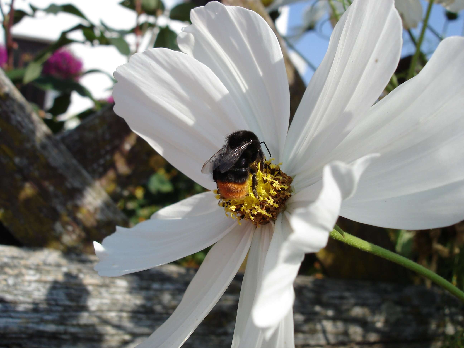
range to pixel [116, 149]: 16.5 centimetres
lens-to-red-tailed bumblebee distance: 11.0 centimetres
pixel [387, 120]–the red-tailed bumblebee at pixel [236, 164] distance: 3.1 centimetres
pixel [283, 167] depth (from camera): 11.3 centimetres
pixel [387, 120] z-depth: 9.4 centimetres
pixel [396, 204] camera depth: 8.9 centimetres
